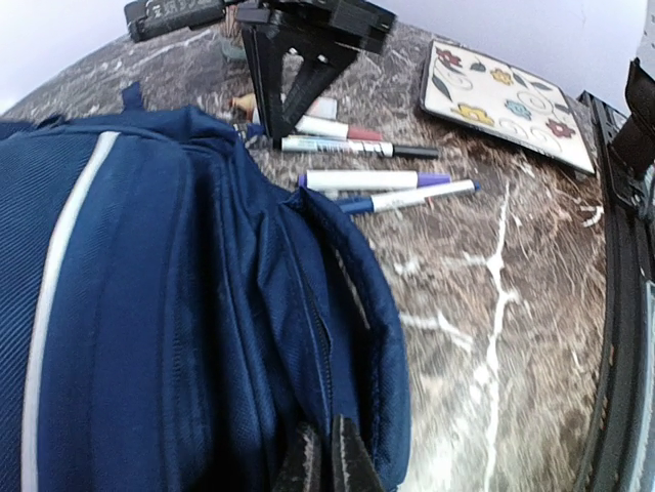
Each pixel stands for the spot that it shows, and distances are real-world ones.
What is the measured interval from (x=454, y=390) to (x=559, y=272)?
0.139m

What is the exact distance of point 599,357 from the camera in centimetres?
19.5

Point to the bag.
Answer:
[155,309]

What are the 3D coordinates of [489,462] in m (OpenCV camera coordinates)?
(0.098, 0.123, 0.158)

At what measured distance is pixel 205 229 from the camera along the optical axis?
0.155m

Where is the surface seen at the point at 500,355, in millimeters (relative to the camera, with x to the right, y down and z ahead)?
(116, 69, 196)

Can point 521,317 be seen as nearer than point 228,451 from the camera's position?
No

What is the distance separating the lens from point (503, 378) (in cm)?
18.7

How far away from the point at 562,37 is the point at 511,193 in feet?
1.377

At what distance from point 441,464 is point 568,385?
4.27 inches

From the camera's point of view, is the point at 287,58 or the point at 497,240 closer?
the point at 497,240

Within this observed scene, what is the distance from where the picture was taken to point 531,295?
0.728 ft

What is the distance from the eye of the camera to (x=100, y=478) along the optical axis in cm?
8.5

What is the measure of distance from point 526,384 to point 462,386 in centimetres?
4.8

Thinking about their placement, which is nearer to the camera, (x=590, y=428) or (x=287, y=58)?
(x=590, y=428)

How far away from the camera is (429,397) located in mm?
181

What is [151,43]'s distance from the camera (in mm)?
409

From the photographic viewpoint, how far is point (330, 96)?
33.7 centimetres

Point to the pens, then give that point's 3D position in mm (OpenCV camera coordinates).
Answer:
(374, 179), at (42, -51, 261)
